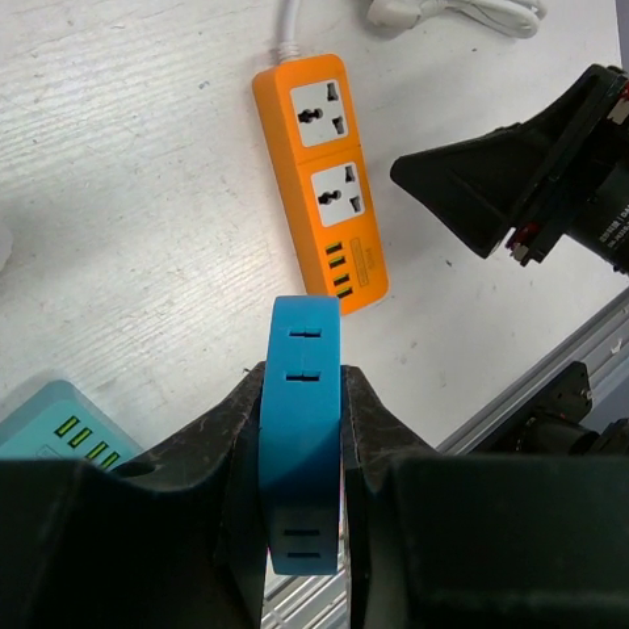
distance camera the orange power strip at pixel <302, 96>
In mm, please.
Looks like 300 mm.
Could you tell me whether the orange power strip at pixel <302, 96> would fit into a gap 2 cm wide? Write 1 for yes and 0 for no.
0
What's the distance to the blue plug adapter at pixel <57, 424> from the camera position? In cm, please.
26.5 cm, roughly.
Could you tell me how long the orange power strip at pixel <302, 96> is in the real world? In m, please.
I make the orange power strip at pixel <302, 96> about 0.158 m.
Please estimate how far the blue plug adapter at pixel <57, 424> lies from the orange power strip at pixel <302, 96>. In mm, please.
It comes to 226 mm.
